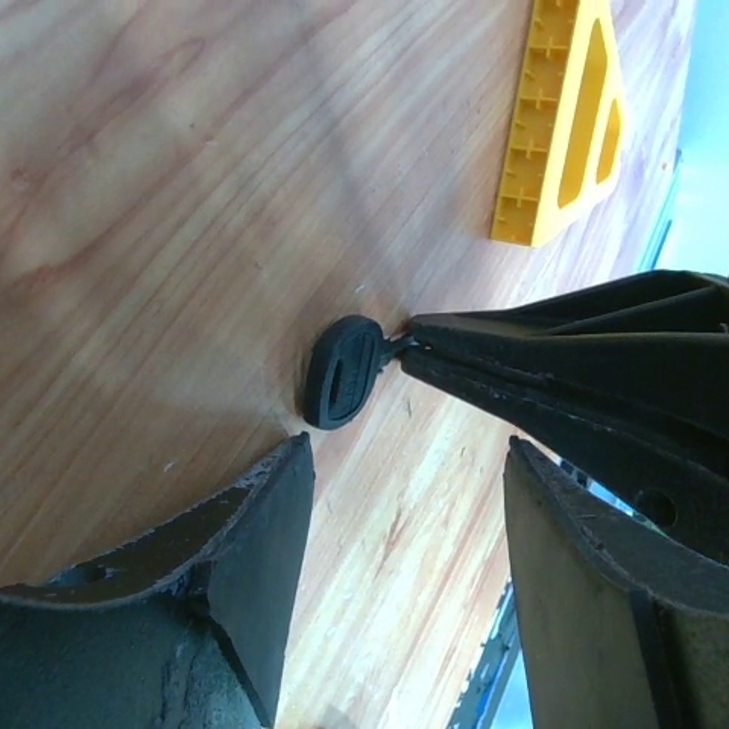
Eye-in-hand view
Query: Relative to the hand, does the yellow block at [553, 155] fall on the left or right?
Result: right
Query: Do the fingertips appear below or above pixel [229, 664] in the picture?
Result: above
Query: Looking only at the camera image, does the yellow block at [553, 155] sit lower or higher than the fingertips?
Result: higher
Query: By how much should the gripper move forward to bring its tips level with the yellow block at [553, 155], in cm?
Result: ~11.5 cm
